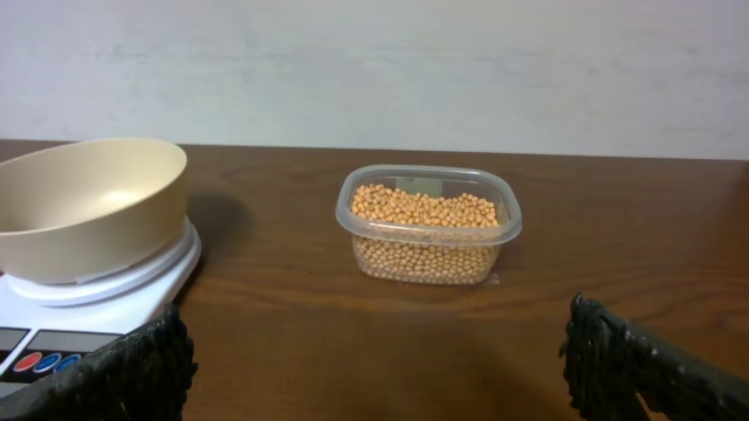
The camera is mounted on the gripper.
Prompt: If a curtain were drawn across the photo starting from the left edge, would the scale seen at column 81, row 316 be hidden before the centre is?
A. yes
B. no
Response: A

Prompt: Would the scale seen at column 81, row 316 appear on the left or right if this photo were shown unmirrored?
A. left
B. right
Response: A

